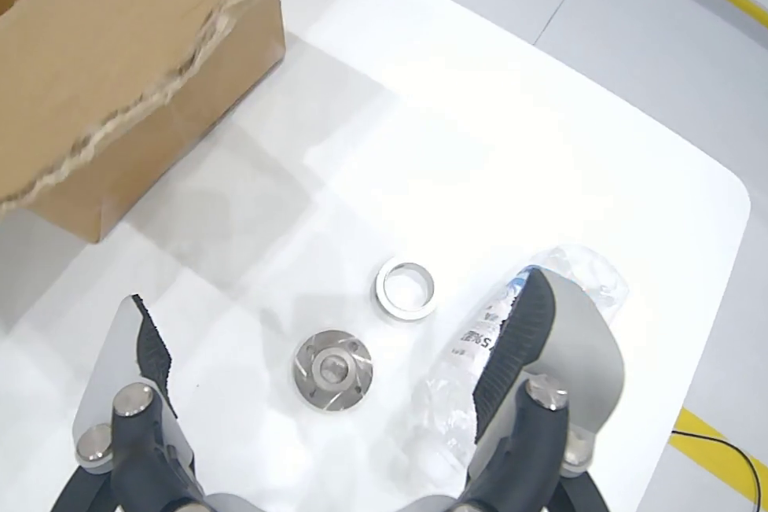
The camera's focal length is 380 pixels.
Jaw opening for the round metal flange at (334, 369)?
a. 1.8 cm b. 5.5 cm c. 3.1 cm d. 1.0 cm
b
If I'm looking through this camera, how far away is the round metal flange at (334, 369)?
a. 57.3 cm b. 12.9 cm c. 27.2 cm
c
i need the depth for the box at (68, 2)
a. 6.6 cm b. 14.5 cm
b
